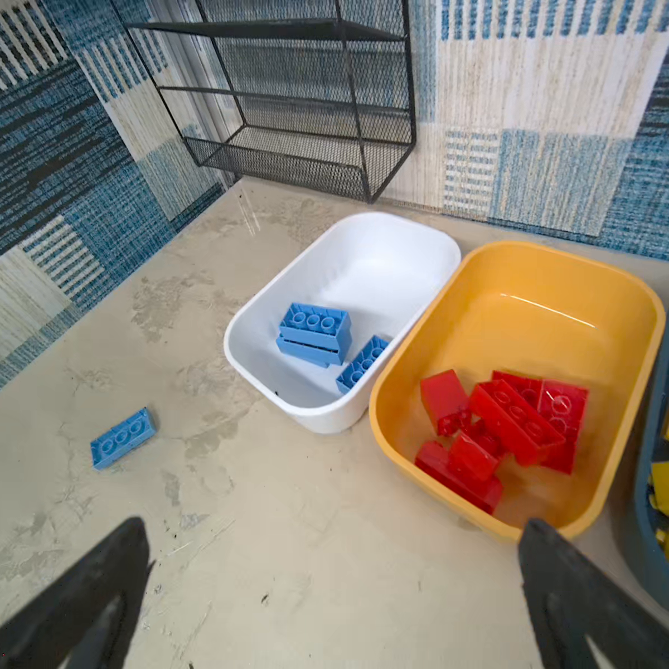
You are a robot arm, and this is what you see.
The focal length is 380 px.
Prompt: Ranked by vertical place in the image, with rank 1 nearest the top edge, which of the blue lego at pixel x=134, y=430 or the blue brick at pixel x=316, y=326 has the lower-numbered rank?
(A) the blue brick
(B) the blue lego
Response: (A) the blue brick

Prompt: After a horizontal mirror of the image, is the blue brick at pixel x=316, y=326 found to the left or right of the blue lego at pixel x=134, y=430?
(A) left
(B) right
Response: (A) left

Prompt: After spinning the image a half circle, would the blue lego at pixel x=134, y=430 lie left or right of centre?
(A) left
(B) right
Response: (B) right

